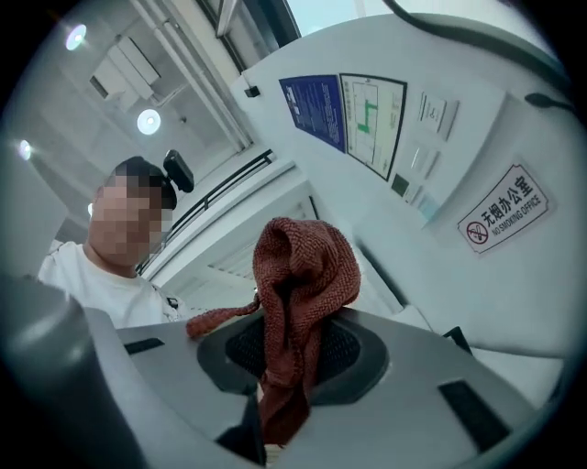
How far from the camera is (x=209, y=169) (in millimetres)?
3219

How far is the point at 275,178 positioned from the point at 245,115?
2.155 m

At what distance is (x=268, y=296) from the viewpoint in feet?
0.259

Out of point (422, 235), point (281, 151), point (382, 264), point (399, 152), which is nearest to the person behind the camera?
point (399, 152)

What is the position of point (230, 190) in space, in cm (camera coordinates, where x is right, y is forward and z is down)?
(-105.1, 215.9, -70.6)

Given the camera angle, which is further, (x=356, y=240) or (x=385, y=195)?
(x=356, y=240)

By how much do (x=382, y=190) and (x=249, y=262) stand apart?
103.10 inches

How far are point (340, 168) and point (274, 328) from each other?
739 mm

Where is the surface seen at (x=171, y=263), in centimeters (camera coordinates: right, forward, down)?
(-174.1, 159.3, 44.8)

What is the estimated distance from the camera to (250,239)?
84.37 inches

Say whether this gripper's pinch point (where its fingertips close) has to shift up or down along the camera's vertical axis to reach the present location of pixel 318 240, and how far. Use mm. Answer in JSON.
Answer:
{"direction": "up", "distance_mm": 48}

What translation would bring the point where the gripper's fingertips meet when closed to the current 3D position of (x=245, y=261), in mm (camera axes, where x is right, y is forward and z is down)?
(-920, 2458, 513)

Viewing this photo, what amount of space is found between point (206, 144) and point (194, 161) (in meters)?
0.559

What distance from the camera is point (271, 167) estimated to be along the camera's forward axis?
4.989 ft

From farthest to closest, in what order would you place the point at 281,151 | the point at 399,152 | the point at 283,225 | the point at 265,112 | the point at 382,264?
1. the point at 281,151
2. the point at 265,112
3. the point at 382,264
4. the point at 399,152
5. the point at 283,225

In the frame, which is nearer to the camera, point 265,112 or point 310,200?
point 265,112

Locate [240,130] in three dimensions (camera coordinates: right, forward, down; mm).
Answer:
(-1197, 2632, -2313)

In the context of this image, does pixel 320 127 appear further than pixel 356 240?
No

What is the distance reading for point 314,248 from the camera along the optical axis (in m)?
0.077

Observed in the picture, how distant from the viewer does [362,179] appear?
0.533 metres

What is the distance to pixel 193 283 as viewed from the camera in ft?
6.832

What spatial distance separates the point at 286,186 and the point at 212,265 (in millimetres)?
1885

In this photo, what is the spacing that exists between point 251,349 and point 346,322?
6.1 cm

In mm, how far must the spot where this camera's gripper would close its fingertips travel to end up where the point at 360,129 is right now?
506

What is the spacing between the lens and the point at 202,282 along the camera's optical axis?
219.6 cm

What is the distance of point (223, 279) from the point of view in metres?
2.487

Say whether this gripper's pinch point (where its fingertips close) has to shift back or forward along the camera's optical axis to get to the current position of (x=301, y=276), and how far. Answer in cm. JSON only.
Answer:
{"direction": "back", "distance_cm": 2.8}
